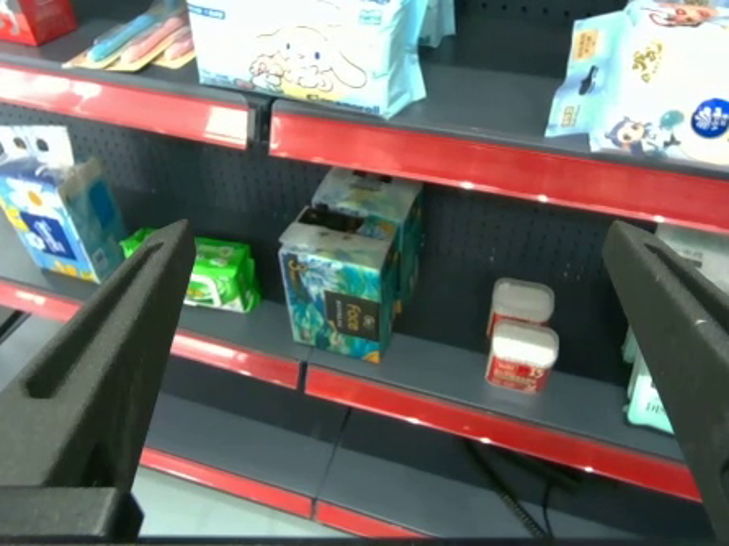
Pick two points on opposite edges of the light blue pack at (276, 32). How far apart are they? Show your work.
Actual size: about 20.3 cm
Edges: (192, 24), (416, 46)
Apparent size = sqrt((416 - 192)^2 + (46 - 24)^2) = 225 px
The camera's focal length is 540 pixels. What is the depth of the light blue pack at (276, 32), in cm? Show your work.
Distance = focal length * actual size / apparent size = 540 * 20.3 / 225 = 48.7 cm
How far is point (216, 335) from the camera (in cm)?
78.2
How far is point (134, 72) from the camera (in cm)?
53.9
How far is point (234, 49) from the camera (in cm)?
48.1
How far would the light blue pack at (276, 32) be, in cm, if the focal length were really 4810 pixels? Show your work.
Distance = focal length * actual size / apparent size = 4810 * 20.3 / 225 = 434.0 cm
